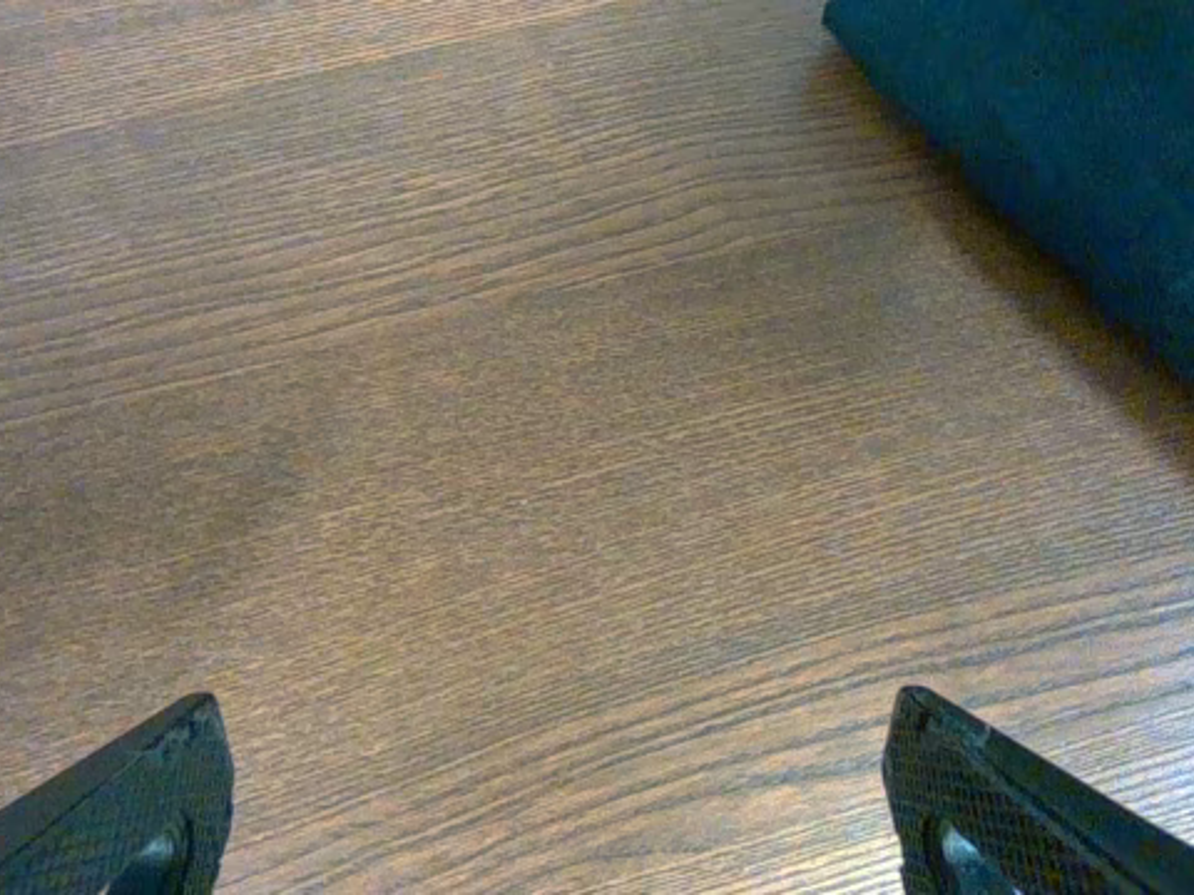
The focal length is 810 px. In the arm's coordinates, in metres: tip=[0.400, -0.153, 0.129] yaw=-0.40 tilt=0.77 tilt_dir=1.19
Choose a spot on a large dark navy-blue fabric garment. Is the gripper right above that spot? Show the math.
Large dark navy-blue fabric garment: pixel (1145, 120)
Spot straight below the gripper: (567, 719)
Gap right in the picture ~ 0.164 m
Gap up in the picture ~ 0.164 m
Picture right, in the arm's axes = (cos(yaw), sin(yaw)) = (cos(-0.40), sin(-0.40)) = (0.921, -0.389)
Picture up, in the arm's axes = (-sin(yaw), cos(yaw)) = (0.389, 0.921)
Move = gap right * picture right + gap up * picture up = 0.164 * (0.921, -0.389) + 0.164 * (0.389, 0.921) = (0.215, 0.087) m
Target = tip + move = (0.400, -0.153) + (0.215, 0.087) = (0.615, -0.066) m
Length of the move = sqrt(0.215**2 + 0.087**2) = 0.232 m
Lined up (within 0.02 m)? 0.232 >= 0.02, so no
